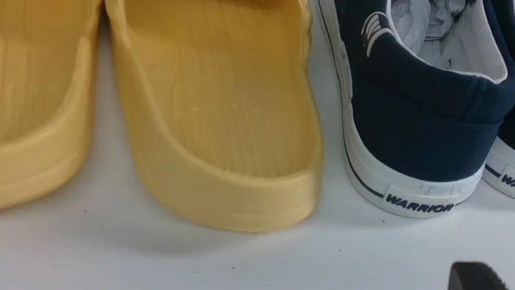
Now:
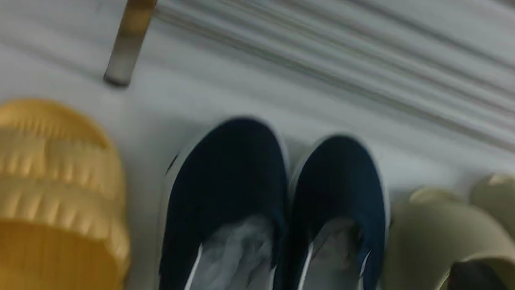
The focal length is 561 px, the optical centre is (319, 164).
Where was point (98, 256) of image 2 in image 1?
[270, 20]
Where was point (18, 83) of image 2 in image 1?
out of view
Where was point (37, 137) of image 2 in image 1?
out of view
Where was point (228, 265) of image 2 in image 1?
[417, 23]
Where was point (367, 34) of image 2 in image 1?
out of view
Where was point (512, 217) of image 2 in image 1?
out of view
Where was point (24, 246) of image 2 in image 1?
[187, 22]
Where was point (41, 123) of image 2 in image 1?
out of view
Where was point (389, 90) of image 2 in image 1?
out of view
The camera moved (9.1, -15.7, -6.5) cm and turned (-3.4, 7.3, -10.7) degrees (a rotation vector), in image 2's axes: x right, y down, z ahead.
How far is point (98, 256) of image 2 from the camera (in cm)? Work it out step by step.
In image 1: (270, 20)
Lens distortion: small
Corrected for the turn = (270, 20) rotated by (3.4, -7.3, 10.7) degrees = (228, -32)
Shift in y = -32 - 256 = -288 px
Pixels from centre = -32 - 164 = -196 px
Depth = (focal length * move down - pixels from centre * move ahead) / shift = (561 * (-15.7) - (-196) * (-6.5)) / (-288) = (-8807.7 - 1274) / (-288) = -10081.7 / (-288) = 35.0 cm
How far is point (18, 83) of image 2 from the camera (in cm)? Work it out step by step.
In image 1: out of view, so can't triangulate
Depth by eye: about 42.9 cm
